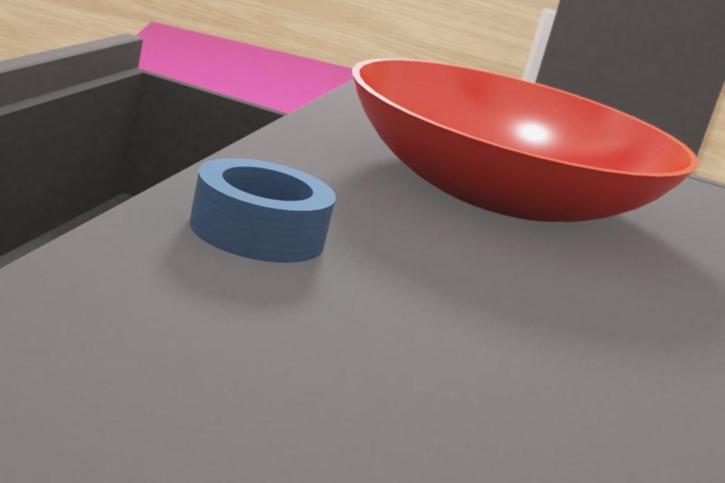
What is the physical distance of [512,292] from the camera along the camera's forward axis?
36.9 cm

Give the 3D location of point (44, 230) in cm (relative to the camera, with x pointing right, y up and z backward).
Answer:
(-18.3, 0.6, -59.7)

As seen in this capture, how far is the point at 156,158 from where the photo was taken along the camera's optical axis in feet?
2.209

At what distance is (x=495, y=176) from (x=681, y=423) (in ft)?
0.454

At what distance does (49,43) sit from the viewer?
140.70 inches

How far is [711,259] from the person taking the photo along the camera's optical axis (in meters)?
0.463

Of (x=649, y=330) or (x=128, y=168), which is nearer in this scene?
(x=649, y=330)

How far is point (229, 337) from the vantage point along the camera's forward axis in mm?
287

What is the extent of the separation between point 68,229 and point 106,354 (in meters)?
0.366

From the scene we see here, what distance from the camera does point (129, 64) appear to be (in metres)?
0.654

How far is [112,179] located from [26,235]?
98 mm

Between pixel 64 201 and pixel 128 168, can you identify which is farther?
pixel 128 168

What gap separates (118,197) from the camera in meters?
0.677

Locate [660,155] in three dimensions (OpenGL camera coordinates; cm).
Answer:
(14.2, 4.1, -49.2)

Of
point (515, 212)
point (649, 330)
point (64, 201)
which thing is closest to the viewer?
point (649, 330)

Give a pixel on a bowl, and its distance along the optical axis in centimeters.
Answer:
[522, 129], 53.6 centimeters

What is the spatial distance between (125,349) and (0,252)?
12.53 inches

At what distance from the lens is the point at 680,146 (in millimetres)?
482
